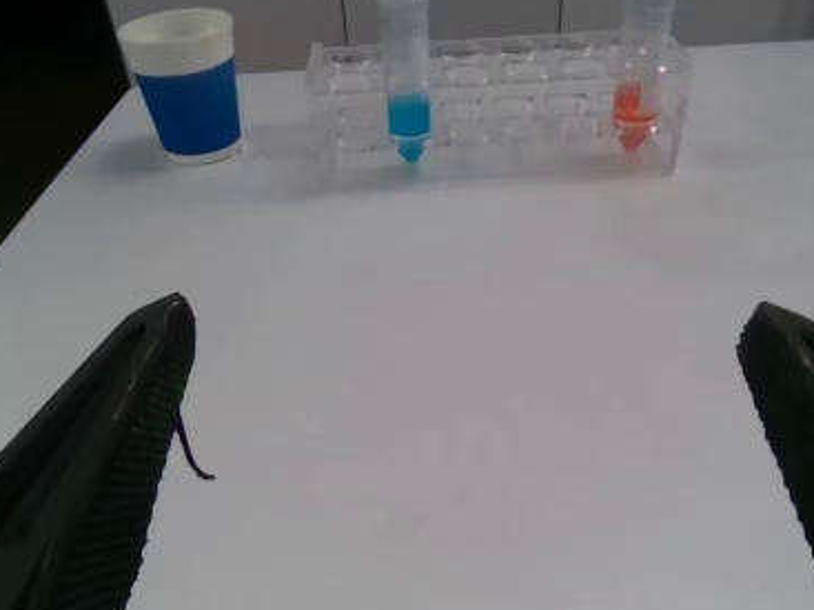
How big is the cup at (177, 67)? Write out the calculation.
Actual size ≈ 10.6 cm
Edge pixels: (173, 10), (186, 162)
Apparent size = √((186 − 173)² + (162 − 10)²) = 153 px
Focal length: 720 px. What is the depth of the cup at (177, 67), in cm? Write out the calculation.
Depth = focal length × actual size / apparent size = 720 × 10.6 / 153 = 49.9 cm
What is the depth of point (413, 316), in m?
0.37
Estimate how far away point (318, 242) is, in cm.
43.1
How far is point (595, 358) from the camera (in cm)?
33.7
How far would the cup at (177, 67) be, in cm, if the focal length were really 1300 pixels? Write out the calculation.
Depth = focal length × actual size / apparent size = 1300 × 10.6 / 153 = 90.1 cm
